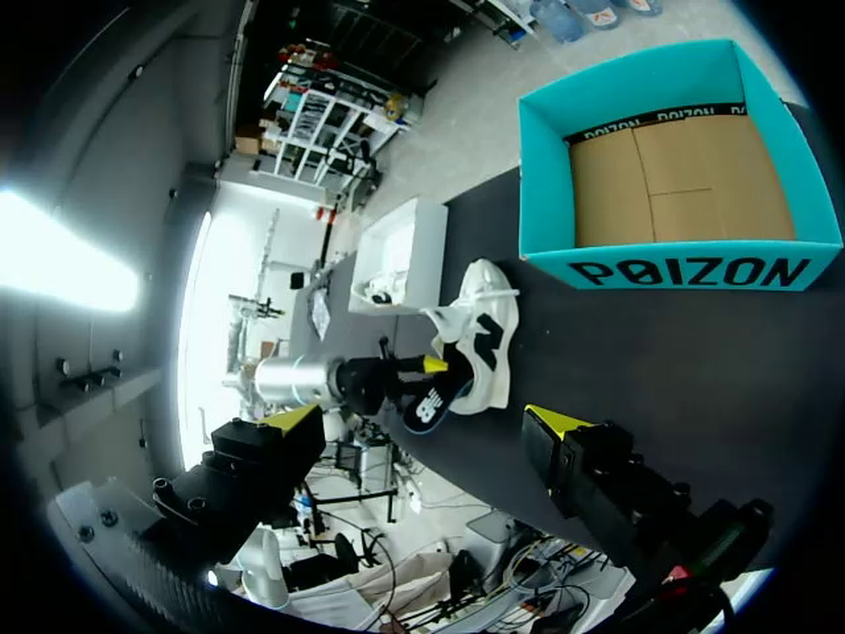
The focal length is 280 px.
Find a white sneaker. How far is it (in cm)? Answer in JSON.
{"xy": [479, 322], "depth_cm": 46.5}
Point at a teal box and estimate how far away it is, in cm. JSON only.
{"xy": [549, 112], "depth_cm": 34.3}
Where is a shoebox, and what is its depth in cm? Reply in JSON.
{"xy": [641, 217], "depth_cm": 30.1}
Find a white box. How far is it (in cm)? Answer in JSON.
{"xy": [388, 247], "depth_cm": 97.2}
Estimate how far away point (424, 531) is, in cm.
164.8
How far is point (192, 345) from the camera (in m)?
3.484
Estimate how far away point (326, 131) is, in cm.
360.0
